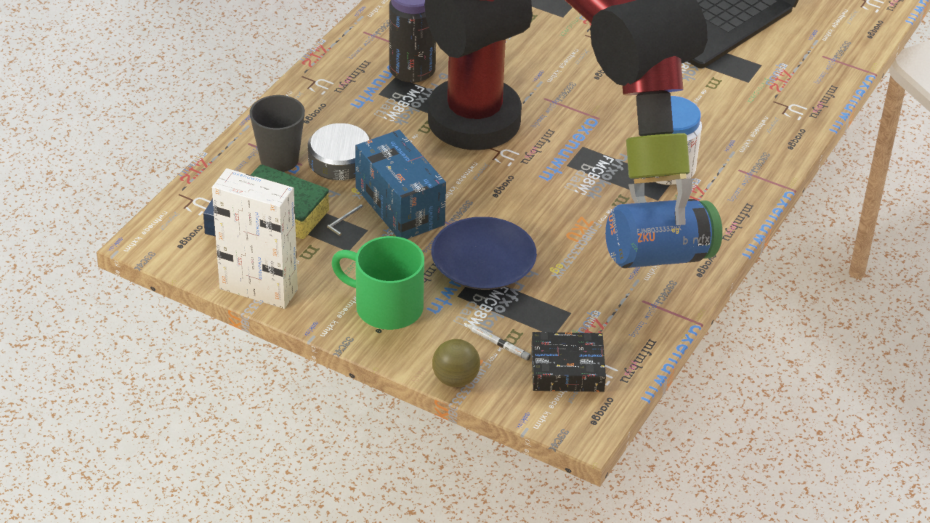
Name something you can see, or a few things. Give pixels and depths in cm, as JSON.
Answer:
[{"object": "box", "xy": [255, 237], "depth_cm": 243.8}, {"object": "jar", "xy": [660, 234], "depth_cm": 242.1}]

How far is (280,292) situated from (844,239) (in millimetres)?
1427

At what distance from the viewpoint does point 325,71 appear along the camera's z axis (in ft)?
9.353

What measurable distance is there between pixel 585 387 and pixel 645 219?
21.1cm

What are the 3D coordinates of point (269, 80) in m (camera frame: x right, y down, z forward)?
(-0.372, -0.345, 3.884)

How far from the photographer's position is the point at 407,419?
325.2cm

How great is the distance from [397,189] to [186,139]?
1.274m

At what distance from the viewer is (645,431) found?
3.246 meters

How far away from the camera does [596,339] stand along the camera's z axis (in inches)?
95.98

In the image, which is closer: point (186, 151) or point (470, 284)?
point (470, 284)

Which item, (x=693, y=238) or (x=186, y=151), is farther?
(x=186, y=151)

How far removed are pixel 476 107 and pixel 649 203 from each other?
36.0 centimetres

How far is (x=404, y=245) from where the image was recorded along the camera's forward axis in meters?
2.489

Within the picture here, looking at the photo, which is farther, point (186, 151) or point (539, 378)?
point (186, 151)

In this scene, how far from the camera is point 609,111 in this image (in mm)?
2802

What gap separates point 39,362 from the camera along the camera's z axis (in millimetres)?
3324

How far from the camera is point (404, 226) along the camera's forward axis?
2581 millimetres

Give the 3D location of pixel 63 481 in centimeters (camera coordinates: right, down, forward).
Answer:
(-61.6, 33.9, 313.8)
